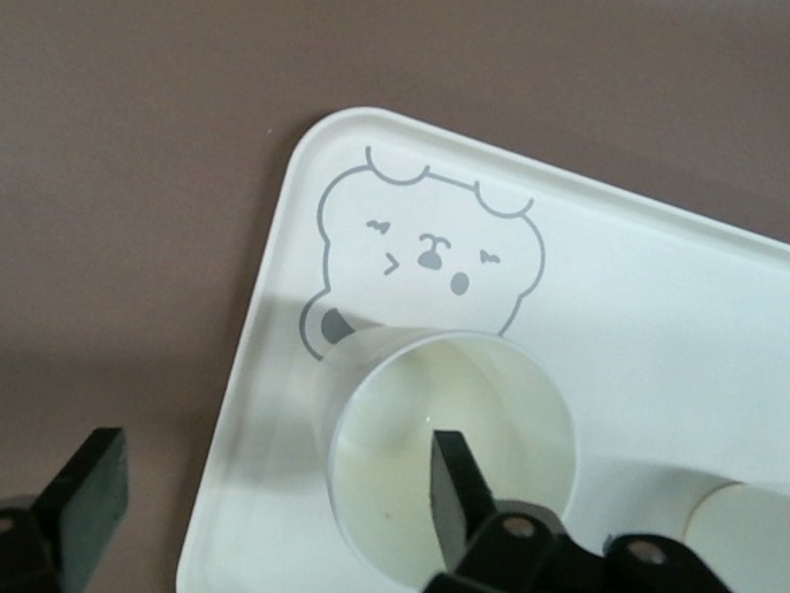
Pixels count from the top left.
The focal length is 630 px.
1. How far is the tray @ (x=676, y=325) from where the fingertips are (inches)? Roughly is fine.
8
